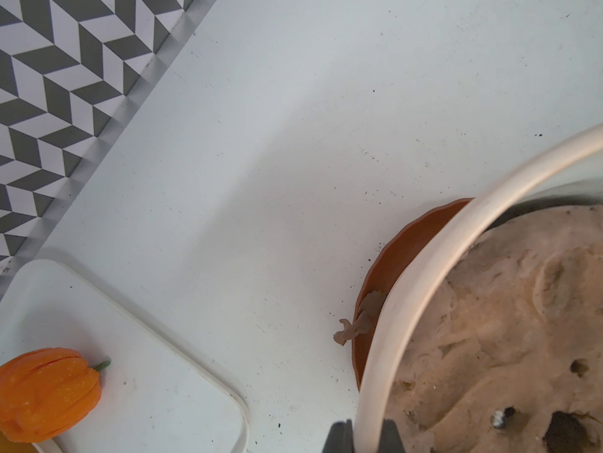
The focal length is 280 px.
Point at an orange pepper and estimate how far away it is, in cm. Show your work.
Position in the image: (41, 396)
Edge pixels: (18, 356), (64, 431)
Size in pixels = sqrt((64 - 18)**2 + (431 - 356)**2) = 88 px
Real size ~ 6.4 cm
Depth = focal length * real size / size in pixels = 280 * 6.4 / 88 = 20.4 cm
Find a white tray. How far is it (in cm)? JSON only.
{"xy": [137, 371], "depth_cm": 24.8}
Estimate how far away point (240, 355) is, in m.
0.236
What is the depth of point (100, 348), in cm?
25.4
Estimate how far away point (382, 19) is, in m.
0.234
